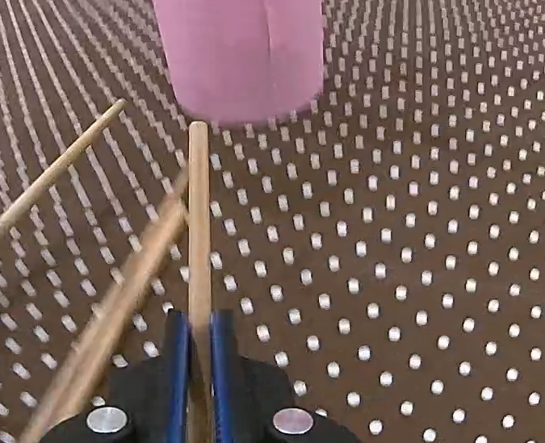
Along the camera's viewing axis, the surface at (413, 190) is 20.0 cm out.
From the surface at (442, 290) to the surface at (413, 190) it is 4.8 cm.
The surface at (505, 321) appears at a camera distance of 15.9 cm.
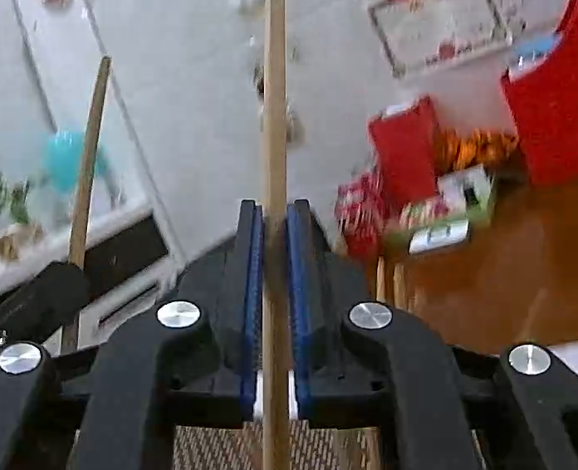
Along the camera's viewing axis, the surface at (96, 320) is 132.2 cm out.
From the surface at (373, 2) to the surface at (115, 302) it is 103.2 cm.
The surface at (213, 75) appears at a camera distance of 126.9 cm.
